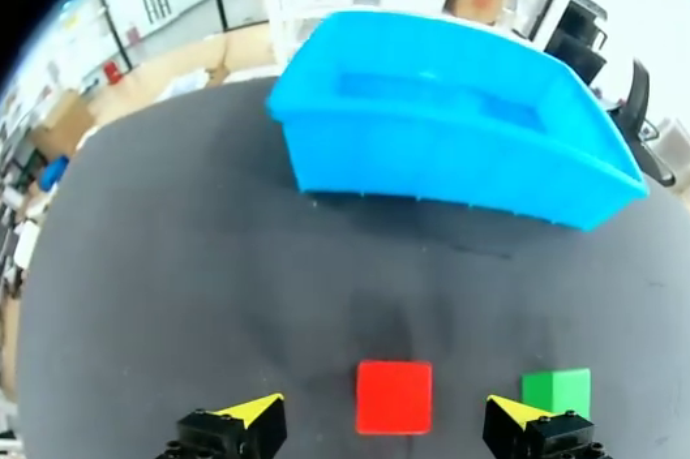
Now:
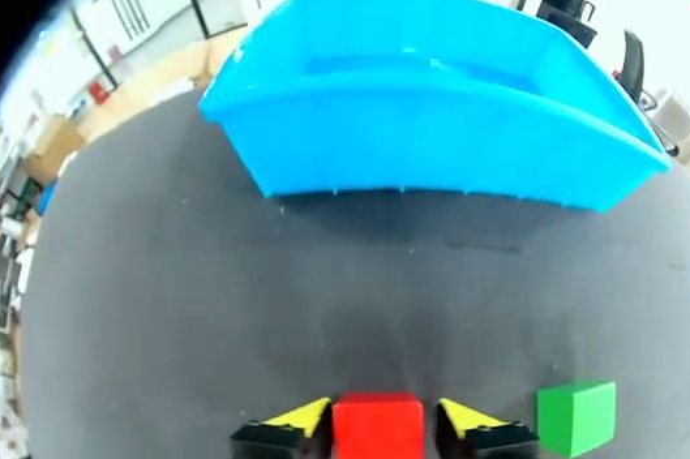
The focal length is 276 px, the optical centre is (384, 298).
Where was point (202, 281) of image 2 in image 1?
[236, 260]
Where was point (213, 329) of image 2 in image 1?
[244, 304]
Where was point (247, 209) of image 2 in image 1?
[282, 201]
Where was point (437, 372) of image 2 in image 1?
[441, 352]
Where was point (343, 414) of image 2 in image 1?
[368, 375]
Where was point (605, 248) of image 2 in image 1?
[589, 262]
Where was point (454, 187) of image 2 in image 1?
[461, 200]
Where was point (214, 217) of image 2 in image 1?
[250, 205]
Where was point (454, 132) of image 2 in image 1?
[469, 157]
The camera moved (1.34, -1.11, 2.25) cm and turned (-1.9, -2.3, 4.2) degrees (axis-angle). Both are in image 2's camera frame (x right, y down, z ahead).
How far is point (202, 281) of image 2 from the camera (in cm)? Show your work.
In image 1: (236, 260)
Lens distortion: too large to triangulate
Depth ~ 11.9 cm
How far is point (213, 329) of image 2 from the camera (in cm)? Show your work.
In image 1: (244, 304)
Lens distortion: too large to triangulate
Depth ~ 11.4 cm
